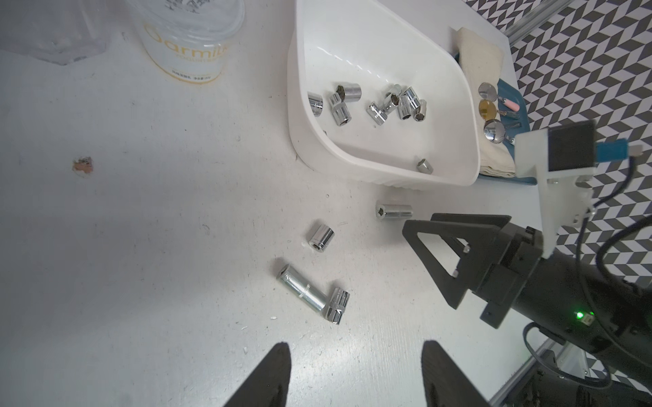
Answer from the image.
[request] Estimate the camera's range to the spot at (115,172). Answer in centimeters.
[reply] 15.8cm.
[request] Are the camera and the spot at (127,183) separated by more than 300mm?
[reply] No.
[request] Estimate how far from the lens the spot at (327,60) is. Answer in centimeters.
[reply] 27.7cm.
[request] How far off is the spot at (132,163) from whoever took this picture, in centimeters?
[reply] 16.4cm.
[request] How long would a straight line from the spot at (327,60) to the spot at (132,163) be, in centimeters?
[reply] 22.5cm.
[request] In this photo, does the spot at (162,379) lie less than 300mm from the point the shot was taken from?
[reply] Yes.
